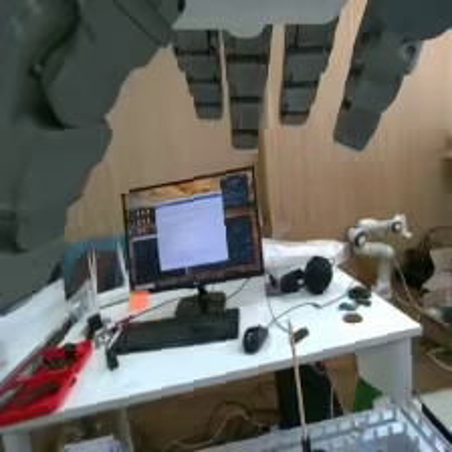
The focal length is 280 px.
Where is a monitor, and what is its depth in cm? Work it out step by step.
Position in the image: (198, 233)
Endpoints: (128, 244), (259, 230)
Apparent size = sqrt((259 - 128)^2 + (244 - 230)^2) = 132 px
True size ≈ 50.8 cm
Distance from the camera = focal length * true size / apparent size = 280 * 50.8 / 132 = 107.8 cm
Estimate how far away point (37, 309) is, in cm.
109.4
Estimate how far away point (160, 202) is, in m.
1.074
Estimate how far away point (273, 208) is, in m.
2.452
